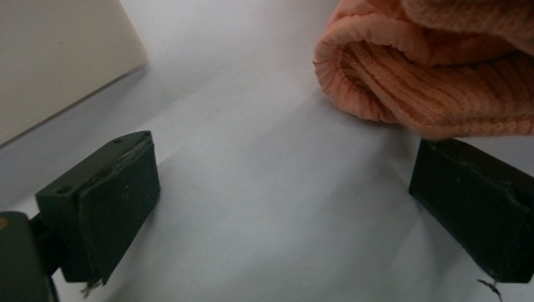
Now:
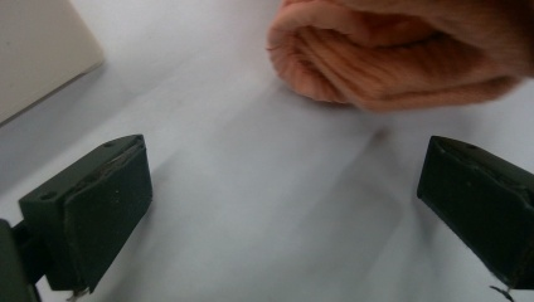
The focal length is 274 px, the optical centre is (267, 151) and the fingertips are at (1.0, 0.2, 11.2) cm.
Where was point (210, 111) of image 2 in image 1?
[247, 120]
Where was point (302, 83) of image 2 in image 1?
[348, 100]
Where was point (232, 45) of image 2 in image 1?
[275, 54]
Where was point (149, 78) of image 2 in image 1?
[188, 83]
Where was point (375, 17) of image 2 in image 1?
[436, 33]
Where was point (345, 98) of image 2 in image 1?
[394, 119]
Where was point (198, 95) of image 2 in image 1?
[236, 103]
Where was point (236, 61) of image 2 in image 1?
[277, 70]
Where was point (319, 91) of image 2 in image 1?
[365, 109]
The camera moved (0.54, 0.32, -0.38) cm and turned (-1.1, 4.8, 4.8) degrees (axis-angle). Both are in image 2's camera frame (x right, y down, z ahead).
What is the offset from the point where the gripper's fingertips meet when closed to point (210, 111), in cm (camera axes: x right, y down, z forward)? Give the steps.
In image 1: (247, 120)
Lens distortion: small
Corrected for the turn = (247, 120) rotated by (1.1, -4.8, -4.8) degrees = (221, 117)
Parallax in x = 221 - 210 = 11 px
Pixels from centre = 221 - 267 = -46 px
Depth = (focal length × move right - pixels from centre × move ahead) / parallax = (274 × 0.54 - (-46) × (-0.38)) / 11 = (147.96 - 17.48) / 11 = 130.48 / 11 = 11.9 cm
Right of the camera = (x - centre x) × depth / focal length = (210 - 267) × 11.9 / 274 = -2.5 cm
Down from the camera = (y - centre y) × depth / focal length = (111 - 151) × 11.9 / 274 = -1.7 cm
From the fingertips = (right, down, depth) - fingertips = (-2.5, -1.7, 11.9) - (1.0, 0.2, 11.2) = (-3.5, -1.9, 0.7) cm
Would closing now pinch that exact spot? maybe
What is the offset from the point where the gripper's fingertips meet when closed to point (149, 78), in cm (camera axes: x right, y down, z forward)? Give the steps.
In image 1: (188, 83)
Lens distortion: small
Corrected for the turn = (188, 83) rotated by (1.1, -4.8, -4.8) degrees = (156, 83)
Parallax in x = 156 - 149 = 7 px, too small to triangulate
Depth by eye ≈ 12.1 cm
Right of the camera = (x - centre x) × depth / focal length = (149 - 267) × 12.1 / 274 = -5.2 cm
Down from the camera = (y - centre y) × depth / focal length = (78 - 151) × 12.1 / 274 = -3.2 cm
From the fingertips = (right, down, depth) - fingertips = (-5.2, -3.2, 12.1) - (1.0, 0.2, 11.2) = (-6.2, -3.4, 0.9) cm
Would closing now pinch that exact spot? no
